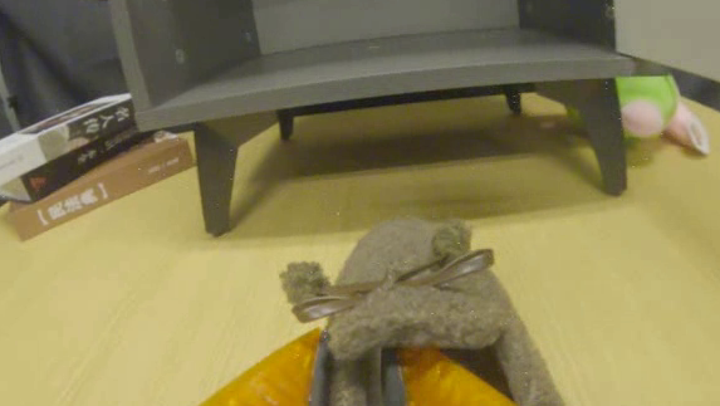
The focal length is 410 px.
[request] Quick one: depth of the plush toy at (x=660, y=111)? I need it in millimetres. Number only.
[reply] 324
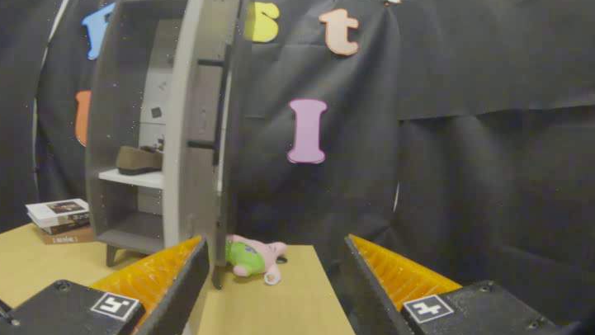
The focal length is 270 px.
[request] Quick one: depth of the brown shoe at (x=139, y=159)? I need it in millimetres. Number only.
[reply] 667
